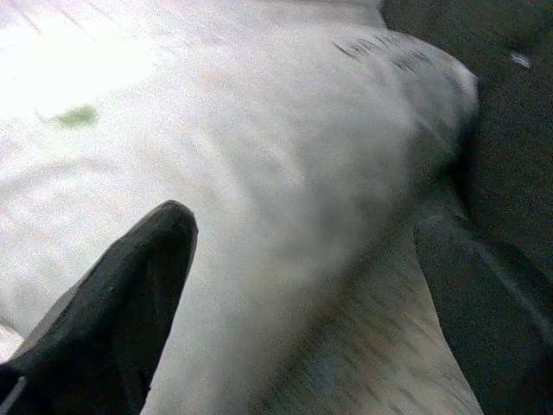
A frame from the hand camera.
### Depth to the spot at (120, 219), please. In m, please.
Roughly 0.209 m.

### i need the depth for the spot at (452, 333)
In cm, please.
Roughly 8.5 cm.

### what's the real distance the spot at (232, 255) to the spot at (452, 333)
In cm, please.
Roughly 13.2 cm.

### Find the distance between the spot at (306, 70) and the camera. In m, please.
Roughly 0.312 m.

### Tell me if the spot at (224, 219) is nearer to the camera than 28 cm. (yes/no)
Yes.

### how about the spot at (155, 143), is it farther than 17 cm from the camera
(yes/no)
Yes.

